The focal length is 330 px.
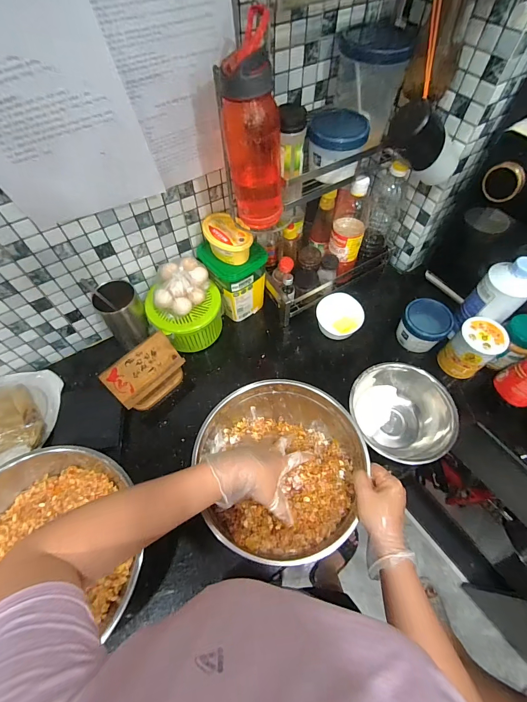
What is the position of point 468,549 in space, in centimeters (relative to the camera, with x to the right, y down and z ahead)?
(76.3, 74.2, 121.7)

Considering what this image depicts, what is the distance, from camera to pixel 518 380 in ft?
2.018

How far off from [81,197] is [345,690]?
65.7 cm

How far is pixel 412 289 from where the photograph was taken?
0.886 m

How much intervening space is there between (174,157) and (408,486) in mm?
1379

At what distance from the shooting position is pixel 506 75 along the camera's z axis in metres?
0.518

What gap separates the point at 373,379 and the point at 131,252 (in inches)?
22.07

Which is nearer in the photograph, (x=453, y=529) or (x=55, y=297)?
(x=55, y=297)

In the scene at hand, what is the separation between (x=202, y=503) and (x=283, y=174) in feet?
1.639

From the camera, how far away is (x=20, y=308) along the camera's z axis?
61.6cm

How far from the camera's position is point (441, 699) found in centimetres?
24.6

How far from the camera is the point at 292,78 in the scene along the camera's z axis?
570mm

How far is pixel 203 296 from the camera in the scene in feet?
2.228

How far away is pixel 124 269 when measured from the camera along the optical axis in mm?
672

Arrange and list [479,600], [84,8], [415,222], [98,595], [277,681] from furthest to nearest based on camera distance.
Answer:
[479,600] → [415,222] → [98,595] → [84,8] → [277,681]

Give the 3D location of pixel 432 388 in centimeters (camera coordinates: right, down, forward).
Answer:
(32.5, 7.2, 62.6)

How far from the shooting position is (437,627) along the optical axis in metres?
0.383

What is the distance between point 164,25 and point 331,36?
1.026 feet

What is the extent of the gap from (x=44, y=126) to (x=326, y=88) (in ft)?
1.608

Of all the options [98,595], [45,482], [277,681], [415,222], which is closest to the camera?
[277,681]

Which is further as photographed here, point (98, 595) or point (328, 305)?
point (328, 305)

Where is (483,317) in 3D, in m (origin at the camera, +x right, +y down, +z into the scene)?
(0.445, -0.068, 0.661)

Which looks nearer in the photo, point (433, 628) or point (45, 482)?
point (433, 628)
